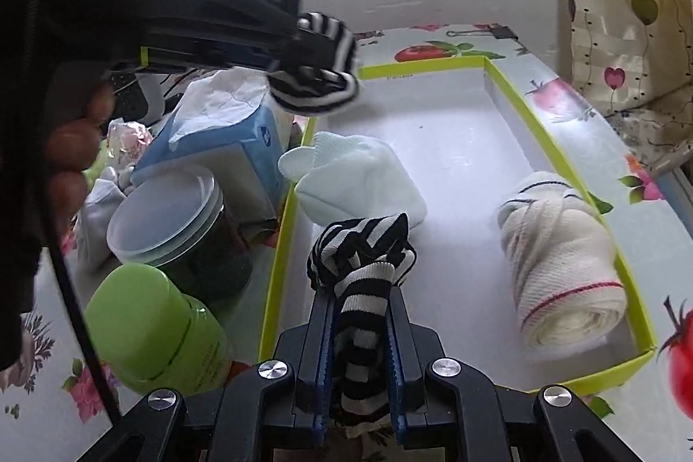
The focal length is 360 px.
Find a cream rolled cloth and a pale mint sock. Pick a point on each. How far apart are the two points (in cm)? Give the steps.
Cream rolled cloth: at (562, 272), depth ≈ 11.3 cm
Pale mint sock: at (356, 177), depth ≈ 16.7 cm
Gap in the image plane ≈ 8.2 cm
Depth gap = 16.7 − 11.3 = 5.4 cm
Total distance = √(gap in the image plane² + depth gap²) = √(8.2² + 5.4²) = 9.8 cm
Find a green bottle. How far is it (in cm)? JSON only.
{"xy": [155, 331], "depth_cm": 11.5}
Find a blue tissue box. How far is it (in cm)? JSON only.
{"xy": [219, 141], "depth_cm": 19.0}
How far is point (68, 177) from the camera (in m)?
0.086
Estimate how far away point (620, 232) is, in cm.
16.8
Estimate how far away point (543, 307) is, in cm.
11.2
